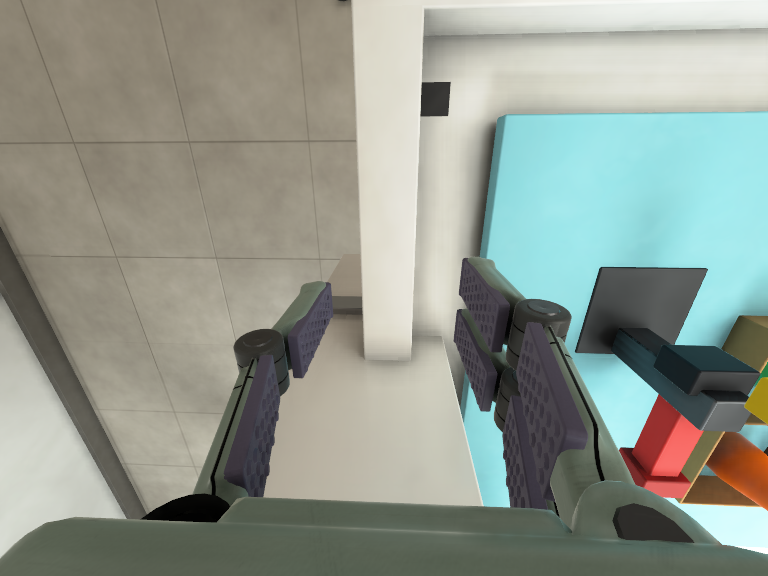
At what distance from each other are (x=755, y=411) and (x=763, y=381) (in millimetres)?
21

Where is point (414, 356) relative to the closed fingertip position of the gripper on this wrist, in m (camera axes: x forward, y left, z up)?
(0.194, -0.029, -0.062)

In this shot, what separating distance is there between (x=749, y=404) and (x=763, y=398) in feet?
0.03

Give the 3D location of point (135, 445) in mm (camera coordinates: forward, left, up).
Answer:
(1791, 1490, -945)

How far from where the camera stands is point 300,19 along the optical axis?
95.5cm

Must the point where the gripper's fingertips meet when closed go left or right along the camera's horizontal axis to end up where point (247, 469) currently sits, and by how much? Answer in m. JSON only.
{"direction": "left", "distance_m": 0.031}

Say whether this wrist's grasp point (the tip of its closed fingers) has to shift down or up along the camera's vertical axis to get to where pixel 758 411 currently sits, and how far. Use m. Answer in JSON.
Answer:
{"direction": "down", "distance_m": 0.067}

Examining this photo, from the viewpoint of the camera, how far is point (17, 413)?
1.37 metres

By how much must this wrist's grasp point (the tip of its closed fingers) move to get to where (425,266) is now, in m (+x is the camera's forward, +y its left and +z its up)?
(0.197, -0.041, 0.036)

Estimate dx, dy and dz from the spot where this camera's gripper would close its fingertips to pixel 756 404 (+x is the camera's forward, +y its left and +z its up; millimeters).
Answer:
(63, -236, -63)

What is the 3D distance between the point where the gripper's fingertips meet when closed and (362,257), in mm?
152

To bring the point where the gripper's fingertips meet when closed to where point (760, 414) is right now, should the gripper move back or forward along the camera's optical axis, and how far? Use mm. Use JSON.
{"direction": "forward", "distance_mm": 61}

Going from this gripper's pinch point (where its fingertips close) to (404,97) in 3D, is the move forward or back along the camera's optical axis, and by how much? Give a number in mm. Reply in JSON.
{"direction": "forward", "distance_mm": 93}

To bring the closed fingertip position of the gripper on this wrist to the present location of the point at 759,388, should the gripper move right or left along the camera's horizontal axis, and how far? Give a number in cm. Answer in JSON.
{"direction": "right", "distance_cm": 23.6}

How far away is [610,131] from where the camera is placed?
0.24 m

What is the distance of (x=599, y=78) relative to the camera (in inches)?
9.99

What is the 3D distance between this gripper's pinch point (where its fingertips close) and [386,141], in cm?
16.6

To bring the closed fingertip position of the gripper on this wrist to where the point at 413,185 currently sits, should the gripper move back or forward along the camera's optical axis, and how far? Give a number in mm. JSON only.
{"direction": "forward", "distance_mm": 117}

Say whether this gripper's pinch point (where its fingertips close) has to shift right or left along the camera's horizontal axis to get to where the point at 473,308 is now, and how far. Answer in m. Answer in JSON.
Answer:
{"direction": "right", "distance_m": 0.031}
